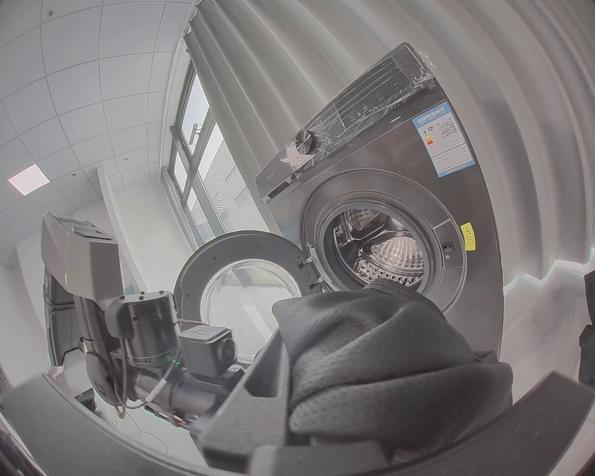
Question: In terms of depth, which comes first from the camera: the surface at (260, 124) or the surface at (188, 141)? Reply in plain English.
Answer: It's the surface at (260, 124).

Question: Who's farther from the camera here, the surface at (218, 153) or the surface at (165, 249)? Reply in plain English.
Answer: the surface at (165, 249)

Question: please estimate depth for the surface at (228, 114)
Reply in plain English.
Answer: The camera is 1.1 metres from the surface at (228, 114).

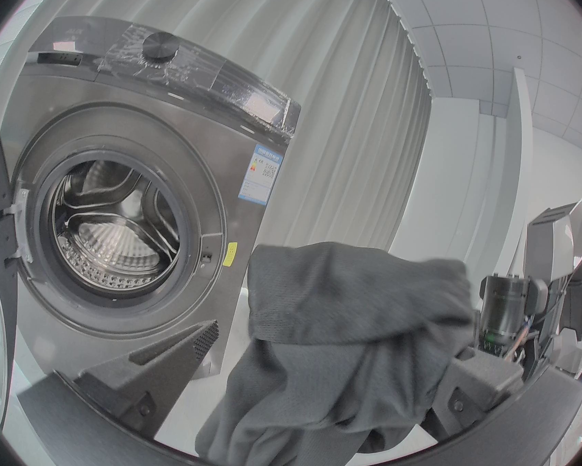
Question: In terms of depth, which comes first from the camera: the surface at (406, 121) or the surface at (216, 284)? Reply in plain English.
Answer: It's the surface at (216, 284).

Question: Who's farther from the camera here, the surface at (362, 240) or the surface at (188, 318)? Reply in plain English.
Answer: the surface at (362, 240)

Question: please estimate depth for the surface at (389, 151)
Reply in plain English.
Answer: The camera is 1.4 metres from the surface at (389, 151).

